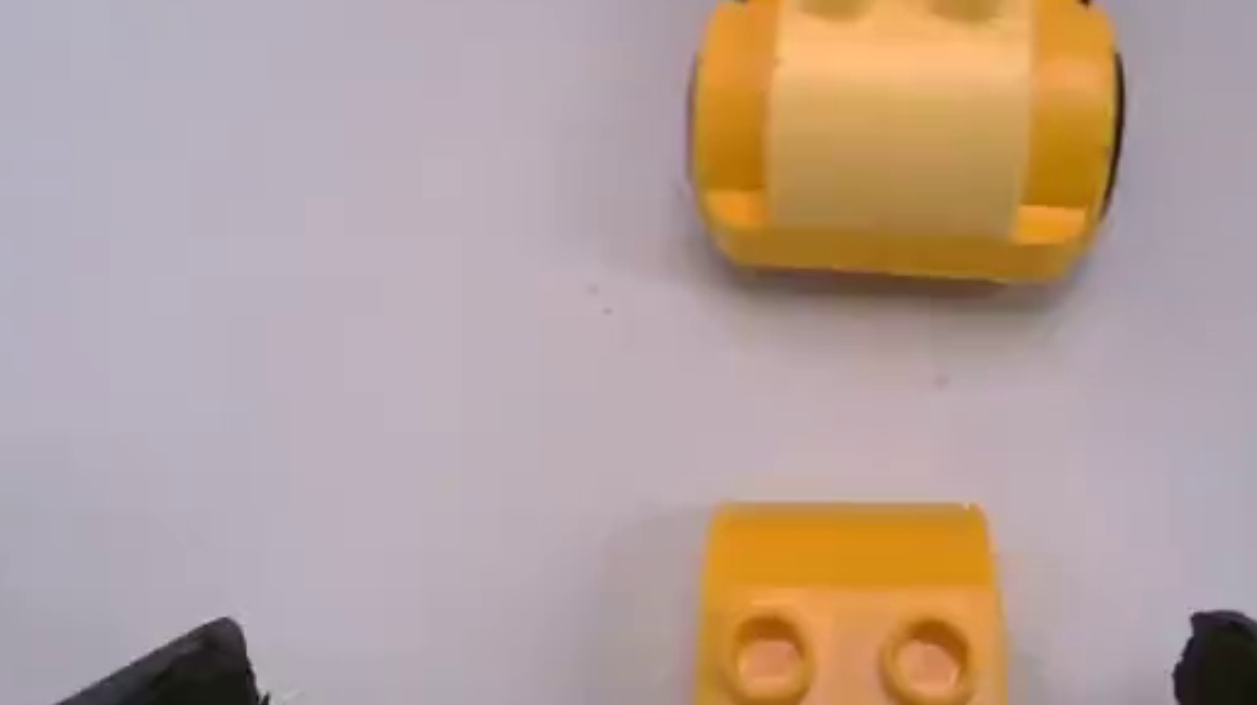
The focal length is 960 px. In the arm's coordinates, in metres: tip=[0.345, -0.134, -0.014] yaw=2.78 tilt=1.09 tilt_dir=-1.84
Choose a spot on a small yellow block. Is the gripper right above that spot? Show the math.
Small yellow block: at (848, 698)
Where the gripper would land: (726, 677)
Error right in the image: about 0.011 m
Error up in the image: about -0.002 m
Image right, in the arm's axes = (cos(yaw), sin(yaw)) = (cos(2.78), sin(2.78)) = (-0.935, 0.354)
Image up, in the arm's axes = (-sin(yaw), cos(yaw)) = (-0.354, -0.935)
Move = error right * image right + error up * image up = 0.011 * (-0.935, 0.354) + (-0.002) * (-0.354, -0.935) = (-0.010, 0.006) m
Goal = tip + move = (0.345, -0.134) + (-0.010, 0.006) = (0.335, -0.128) m
Length of the move = sqrt((-0.010)^2 + 0.006^2) = 0.012 m
Lined up (within 0.02 m)? 0.012 < 0.02, so yes
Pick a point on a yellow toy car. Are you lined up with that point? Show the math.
Yellow toy car: at (904, 145)
Where the gripper would land: (726, 677)
Error right in the image: about 0.026 m
Error up in the image: about 0.062 m
Image right, in the arm's axes = (cos(yaw), sin(yaw)) = (cos(2.78), sin(2.78)) = (-0.935, 0.354)
Image up, in the arm's axes = (-sin(yaw), cos(yaw)) = (-0.354, -0.935)
Move = error right * image right + error up * image up = 0.026 * (-0.935, 0.354) + 0.062 * (-0.354, -0.935) = (-0.046, -0.049) m
Goal = tip + move = (0.345, -0.134) + (-0.046, -0.049) = (0.299, -0.183) m
Length of the move = sqrt((-0.046)^2 + (-0.049)^2) = 0.067 m
Lined up (within 0.02 m)? 0.067 >= 0.02, so no
